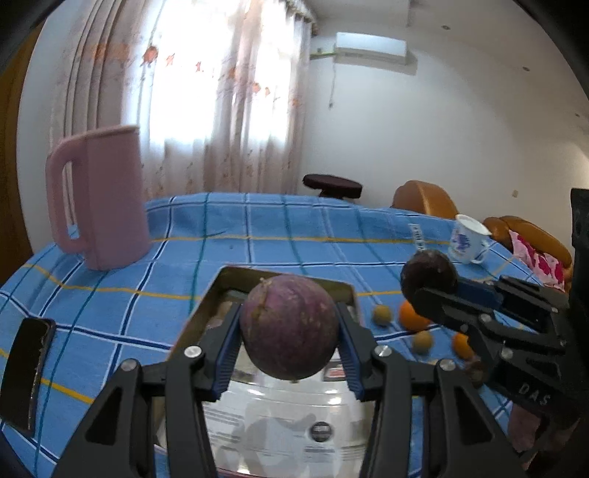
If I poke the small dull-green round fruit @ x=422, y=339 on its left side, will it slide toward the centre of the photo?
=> No.
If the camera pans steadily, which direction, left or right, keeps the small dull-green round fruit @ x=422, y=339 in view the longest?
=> Right.
